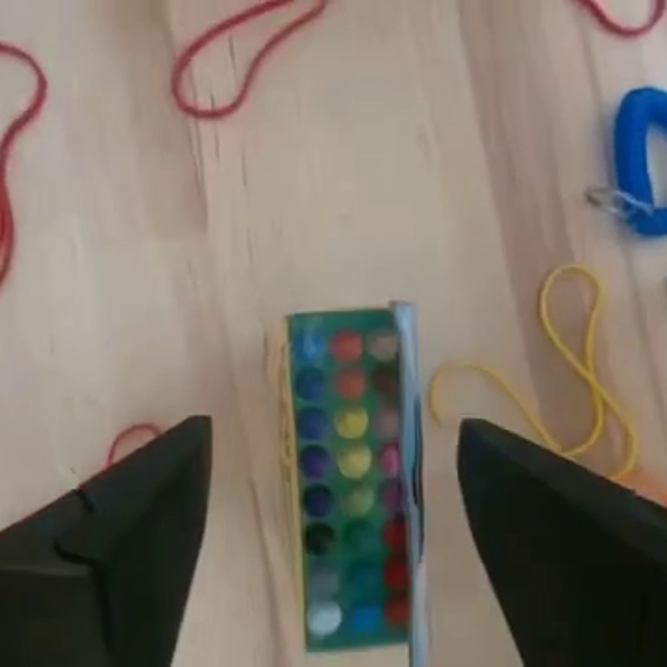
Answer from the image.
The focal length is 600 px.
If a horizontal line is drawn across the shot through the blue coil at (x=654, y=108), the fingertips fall below it.
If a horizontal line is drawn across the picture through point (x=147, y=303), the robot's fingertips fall below it.
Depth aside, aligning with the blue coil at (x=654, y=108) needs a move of 5.2 in right and 2.3 in up.
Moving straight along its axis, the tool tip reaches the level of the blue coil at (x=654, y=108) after 6.0 in.
